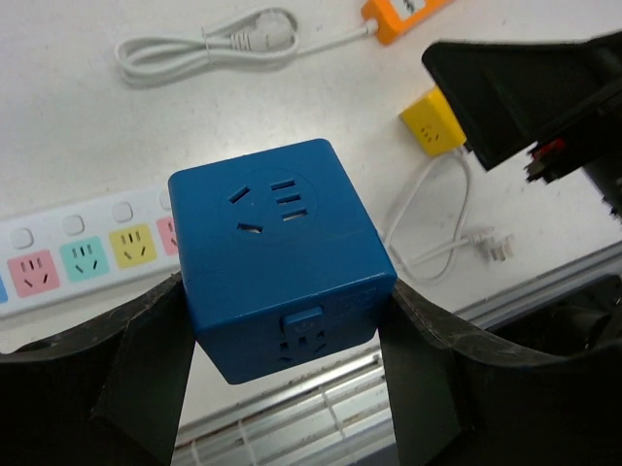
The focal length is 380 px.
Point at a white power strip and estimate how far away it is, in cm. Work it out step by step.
Position in the image: (70, 251)
Endpoints: (72, 205), (92, 291)
Span in pixels = sqrt((92 - 72)**2 + (291 - 205)**2) = 88 px
Physical span ~ 7.7 cm
Distance from the camera = focal length * physical span / span in pixels = 380 * 7.7 / 88 = 33.2 cm
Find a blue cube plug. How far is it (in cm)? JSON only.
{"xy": [288, 272], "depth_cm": 10.7}
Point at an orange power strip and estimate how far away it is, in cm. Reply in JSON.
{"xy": [396, 16], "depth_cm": 37.9}
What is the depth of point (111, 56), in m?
0.36
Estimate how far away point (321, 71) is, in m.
0.40
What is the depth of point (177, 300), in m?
0.12
